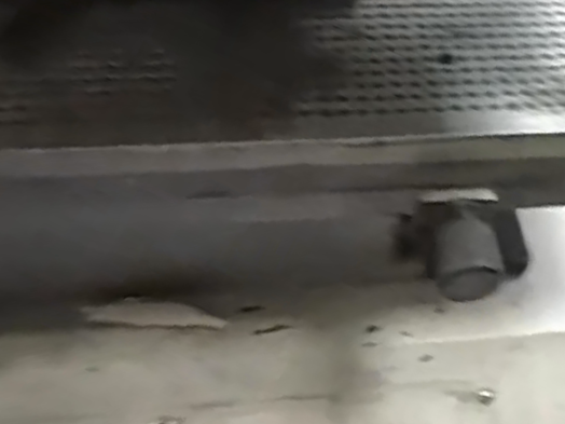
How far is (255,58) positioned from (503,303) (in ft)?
0.844

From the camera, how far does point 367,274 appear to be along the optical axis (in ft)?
1.751

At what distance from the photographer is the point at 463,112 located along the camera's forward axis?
0.399 m

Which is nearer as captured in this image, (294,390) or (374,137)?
(374,137)

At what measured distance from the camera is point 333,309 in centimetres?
53.7

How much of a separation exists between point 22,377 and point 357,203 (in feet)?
0.846

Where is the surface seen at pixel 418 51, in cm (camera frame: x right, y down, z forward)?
(7.8, -9.2, 42.9)

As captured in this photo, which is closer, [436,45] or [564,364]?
[436,45]

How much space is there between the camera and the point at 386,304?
0.538 meters

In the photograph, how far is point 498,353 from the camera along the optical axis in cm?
53.1

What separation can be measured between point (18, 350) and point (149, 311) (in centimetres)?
8.4

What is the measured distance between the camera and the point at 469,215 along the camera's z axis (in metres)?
0.401

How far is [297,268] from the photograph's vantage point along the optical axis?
0.528 metres

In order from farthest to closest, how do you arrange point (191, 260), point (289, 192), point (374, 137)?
point (191, 260)
point (289, 192)
point (374, 137)

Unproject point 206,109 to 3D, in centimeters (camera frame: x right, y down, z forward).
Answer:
(-3.9, -5.5, 41.8)

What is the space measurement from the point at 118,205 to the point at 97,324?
5.21 inches

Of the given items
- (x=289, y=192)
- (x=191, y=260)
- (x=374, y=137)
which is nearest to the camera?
(x=374, y=137)

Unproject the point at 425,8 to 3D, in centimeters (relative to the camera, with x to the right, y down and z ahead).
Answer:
(8.7, -12.5, 45.8)

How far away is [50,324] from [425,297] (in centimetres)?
25.4

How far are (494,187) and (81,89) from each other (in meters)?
0.220

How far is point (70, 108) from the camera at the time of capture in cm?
39.7

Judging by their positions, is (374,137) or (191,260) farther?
(191,260)

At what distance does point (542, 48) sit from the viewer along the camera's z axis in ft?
1.404
